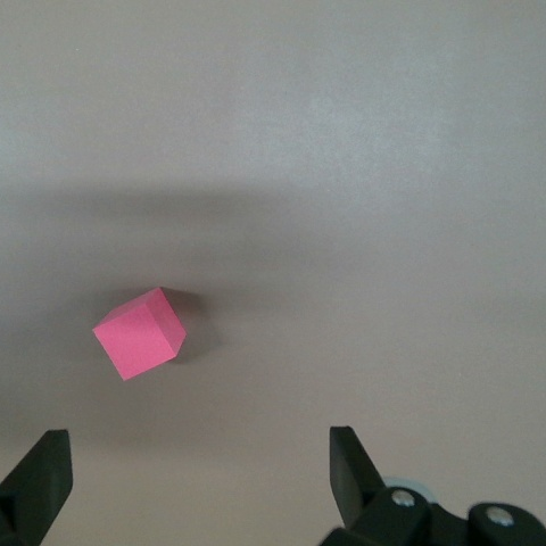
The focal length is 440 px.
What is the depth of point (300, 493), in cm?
50.9
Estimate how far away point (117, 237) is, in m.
0.457
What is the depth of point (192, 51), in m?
0.410
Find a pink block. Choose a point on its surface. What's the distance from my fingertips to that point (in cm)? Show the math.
Where the fingertips would meet: at (201, 435), depth: about 16.4 cm
Pink block: at (142, 334), depth: about 41.6 cm
Forward = object depth - fingertip depth = 41.6 - 16.4 = 25.2 cm
Right of the fingertips: about -7.2 cm
Down from the fingertips: about -0.3 cm
Distance = sqrt(forward^2 + right^2 + down^2) = sqrt(25.2^2 + (-7.2)^2 + (-0.3)^2) = 26.2 cm
